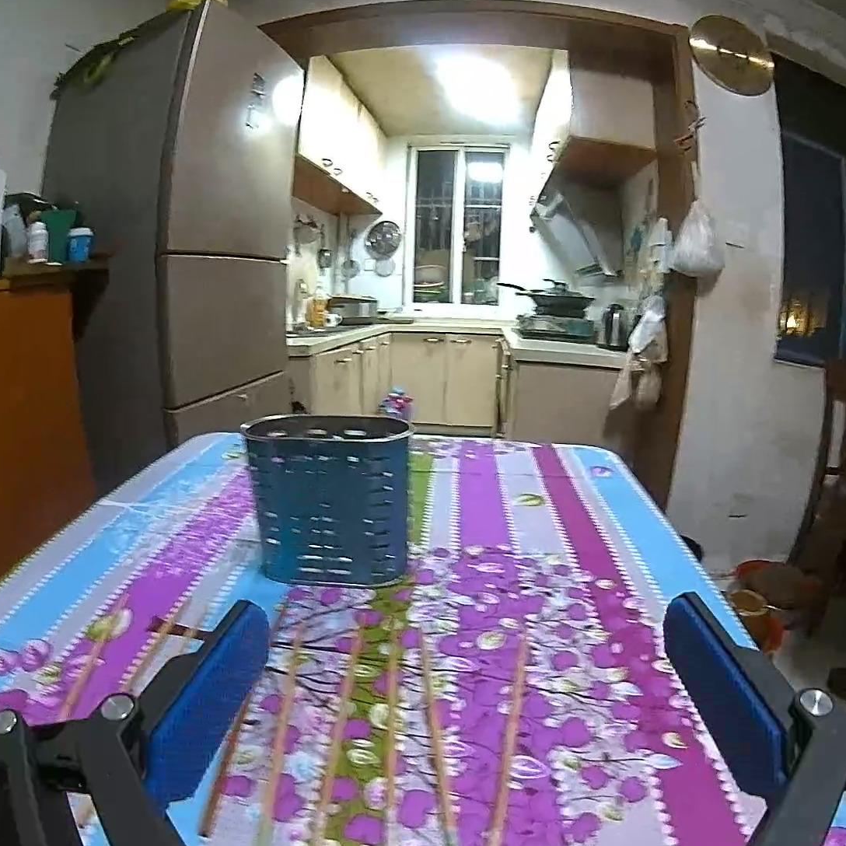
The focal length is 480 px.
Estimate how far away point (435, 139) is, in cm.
307.8
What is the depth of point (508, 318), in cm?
352.2
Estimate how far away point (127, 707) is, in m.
0.060
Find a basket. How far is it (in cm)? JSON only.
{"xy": [328, 476], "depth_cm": 38.1}
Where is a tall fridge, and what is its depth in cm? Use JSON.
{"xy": [173, 146], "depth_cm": 70.5}
